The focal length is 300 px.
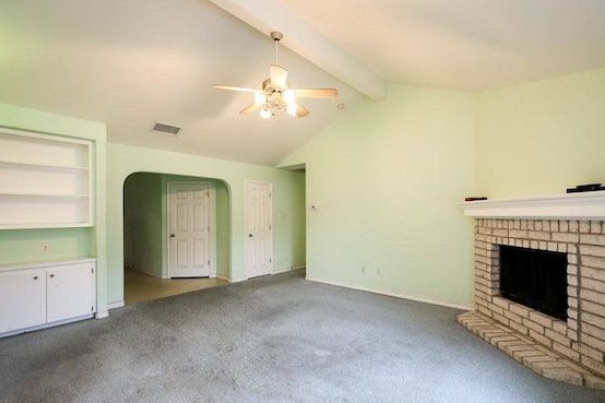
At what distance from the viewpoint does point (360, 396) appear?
6.79 ft

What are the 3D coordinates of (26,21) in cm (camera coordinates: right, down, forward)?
(-216, -141, 254)

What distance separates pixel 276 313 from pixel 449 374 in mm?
2210

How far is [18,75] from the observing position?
3066 mm

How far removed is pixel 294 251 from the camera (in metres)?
7.07

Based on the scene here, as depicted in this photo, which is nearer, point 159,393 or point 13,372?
point 159,393

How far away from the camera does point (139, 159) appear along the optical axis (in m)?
4.72

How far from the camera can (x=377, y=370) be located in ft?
7.95

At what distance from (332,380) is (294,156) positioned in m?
4.50

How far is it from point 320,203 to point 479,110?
9.96 feet

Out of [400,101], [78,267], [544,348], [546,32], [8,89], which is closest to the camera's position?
[546,32]

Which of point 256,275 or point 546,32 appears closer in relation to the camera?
point 546,32

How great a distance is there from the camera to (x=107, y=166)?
444 centimetres

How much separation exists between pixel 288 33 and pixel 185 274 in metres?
5.26

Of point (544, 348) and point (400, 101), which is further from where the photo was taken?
point (400, 101)

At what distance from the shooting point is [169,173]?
16.5 feet

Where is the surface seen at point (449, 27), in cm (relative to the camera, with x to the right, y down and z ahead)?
(124, -145, 246)

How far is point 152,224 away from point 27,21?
15.5 ft

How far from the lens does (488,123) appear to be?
3.59 meters

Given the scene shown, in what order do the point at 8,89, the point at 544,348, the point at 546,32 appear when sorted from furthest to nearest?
1. the point at 8,89
2. the point at 544,348
3. the point at 546,32

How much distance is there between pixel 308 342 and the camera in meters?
3.01

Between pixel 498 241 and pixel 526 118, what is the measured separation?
139 centimetres

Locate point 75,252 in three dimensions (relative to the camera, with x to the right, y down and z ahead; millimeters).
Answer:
(-2969, 686, 4086)
